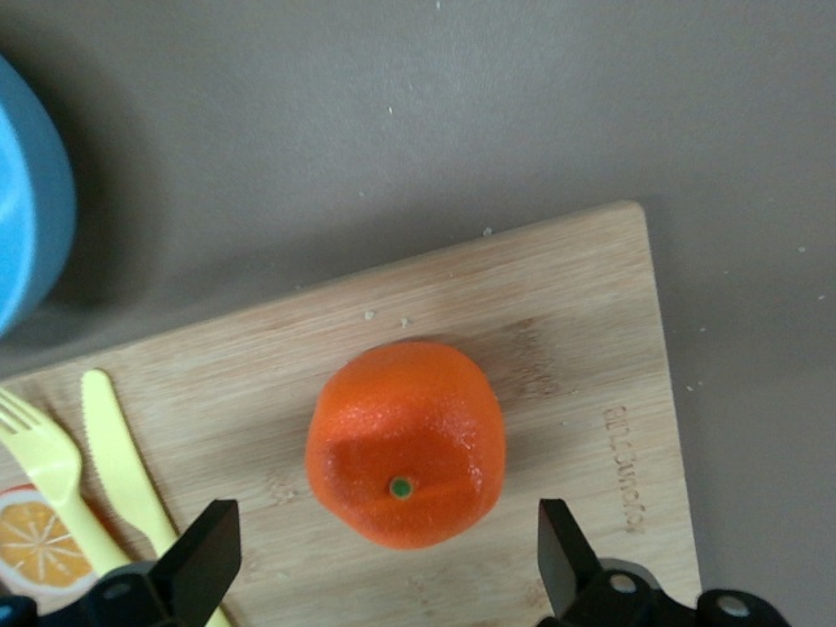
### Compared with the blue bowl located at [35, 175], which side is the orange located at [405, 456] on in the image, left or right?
right

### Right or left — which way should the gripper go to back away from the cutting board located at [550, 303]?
left

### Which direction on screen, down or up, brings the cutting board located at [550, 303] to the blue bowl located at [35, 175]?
up

